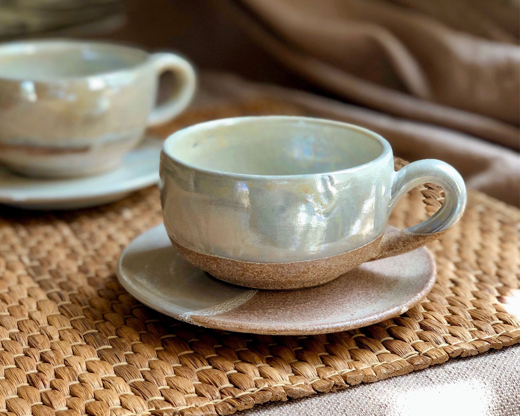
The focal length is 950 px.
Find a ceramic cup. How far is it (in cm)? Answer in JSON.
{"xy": [291, 199], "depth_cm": 39.7}
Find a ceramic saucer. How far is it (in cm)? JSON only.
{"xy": [271, 308], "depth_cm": 41.2}
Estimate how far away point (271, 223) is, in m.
0.400
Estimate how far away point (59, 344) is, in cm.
41.9
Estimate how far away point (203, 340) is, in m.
0.419
